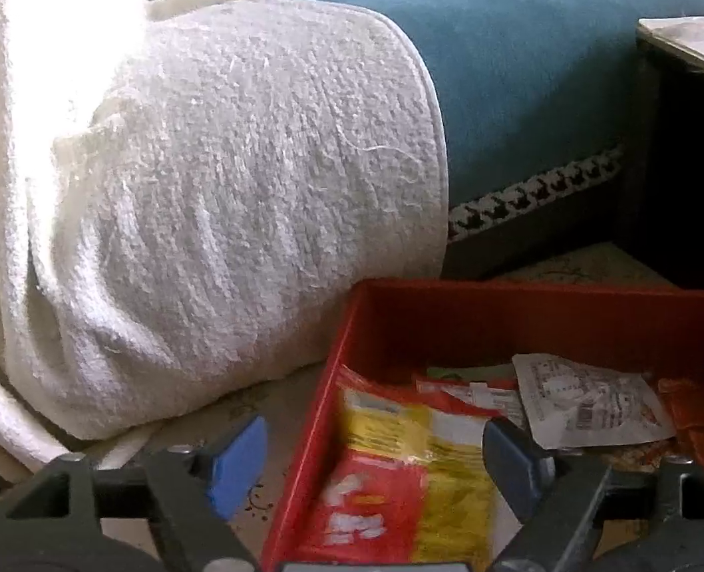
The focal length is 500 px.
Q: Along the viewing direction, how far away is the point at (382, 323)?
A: 262 millimetres
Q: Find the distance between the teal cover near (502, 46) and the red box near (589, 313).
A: 144 millimetres
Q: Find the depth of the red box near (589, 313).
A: 228 millimetres
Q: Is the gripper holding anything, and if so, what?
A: The gripper doesn't appear to be holding anything; its jaws are open.
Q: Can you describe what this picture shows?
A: A gripper's two jaws are at the bottom of the view, near an open red box of packets, with a fluffy white cloth and a teal cover behind.
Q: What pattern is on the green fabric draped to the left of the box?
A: That fabric is plain white, not green.
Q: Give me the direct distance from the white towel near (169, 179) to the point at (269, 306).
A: 73 millimetres
